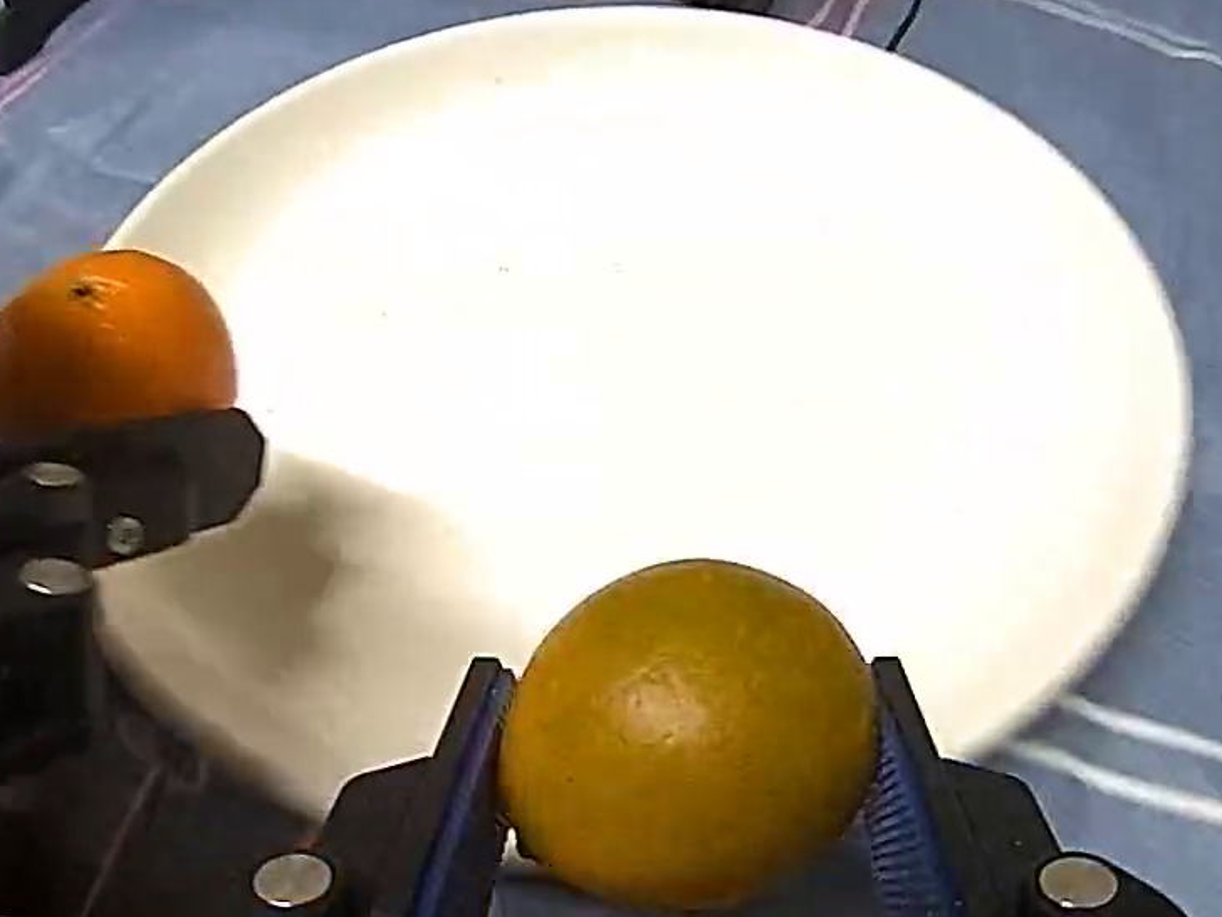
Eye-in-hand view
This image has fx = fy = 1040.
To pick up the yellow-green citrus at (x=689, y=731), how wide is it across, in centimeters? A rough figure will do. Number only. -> 4
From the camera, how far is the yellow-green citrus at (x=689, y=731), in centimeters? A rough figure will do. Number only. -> 10
